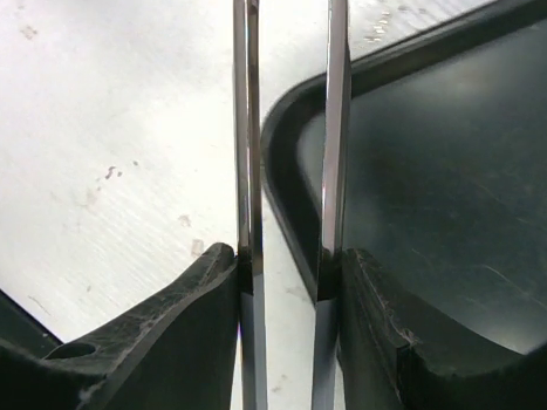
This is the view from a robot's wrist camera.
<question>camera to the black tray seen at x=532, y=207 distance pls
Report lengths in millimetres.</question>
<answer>238 mm</answer>
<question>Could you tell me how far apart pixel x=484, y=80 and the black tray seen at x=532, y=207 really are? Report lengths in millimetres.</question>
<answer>66 mm</answer>
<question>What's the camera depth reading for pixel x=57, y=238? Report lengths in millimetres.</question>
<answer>298 mm</answer>
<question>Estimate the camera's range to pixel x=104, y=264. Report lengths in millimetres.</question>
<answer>296 mm</answer>
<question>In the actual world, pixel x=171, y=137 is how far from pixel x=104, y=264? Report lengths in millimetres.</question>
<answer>86 mm</answer>
